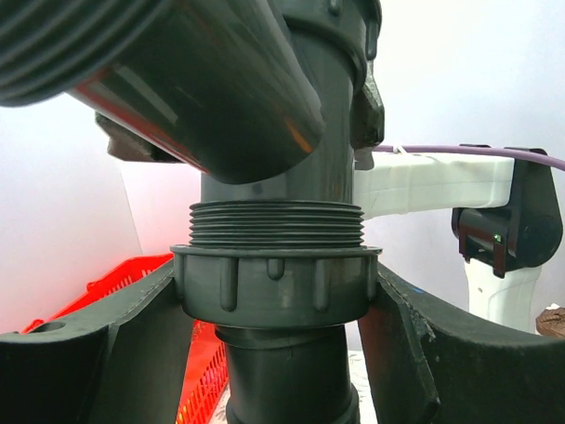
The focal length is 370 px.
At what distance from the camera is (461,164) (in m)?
0.346

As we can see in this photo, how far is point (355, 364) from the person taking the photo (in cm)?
77.3

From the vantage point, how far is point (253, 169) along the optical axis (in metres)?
0.094

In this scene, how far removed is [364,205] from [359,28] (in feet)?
0.726

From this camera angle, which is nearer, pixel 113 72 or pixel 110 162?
pixel 113 72

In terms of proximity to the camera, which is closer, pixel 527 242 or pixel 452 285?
pixel 527 242

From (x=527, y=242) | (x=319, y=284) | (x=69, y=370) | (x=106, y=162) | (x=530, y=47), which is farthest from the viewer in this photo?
(x=106, y=162)

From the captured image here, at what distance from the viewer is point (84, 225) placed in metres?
0.809

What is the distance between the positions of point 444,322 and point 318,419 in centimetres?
5.1

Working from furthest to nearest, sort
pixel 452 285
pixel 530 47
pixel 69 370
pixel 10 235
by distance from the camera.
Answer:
pixel 452 285
pixel 10 235
pixel 530 47
pixel 69 370

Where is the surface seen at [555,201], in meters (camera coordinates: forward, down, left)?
(0.363, -0.011, -0.273)

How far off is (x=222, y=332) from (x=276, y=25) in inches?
3.10

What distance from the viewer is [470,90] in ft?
2.128

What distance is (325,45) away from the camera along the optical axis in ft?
0.339

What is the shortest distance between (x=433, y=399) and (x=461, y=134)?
0.697 meters

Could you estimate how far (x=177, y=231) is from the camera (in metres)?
0.920

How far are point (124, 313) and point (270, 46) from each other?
0.068 metres

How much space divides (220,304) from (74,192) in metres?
0.827

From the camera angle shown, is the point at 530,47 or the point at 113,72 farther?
the point at 530,47

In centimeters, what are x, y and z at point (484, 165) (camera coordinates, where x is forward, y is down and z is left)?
(35.1, -4.4, -19.5)

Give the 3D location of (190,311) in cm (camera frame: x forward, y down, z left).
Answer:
(10.3, 2.8, 2.6)

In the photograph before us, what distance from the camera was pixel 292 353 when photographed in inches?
3.86

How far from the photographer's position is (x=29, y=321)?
26.69 inches
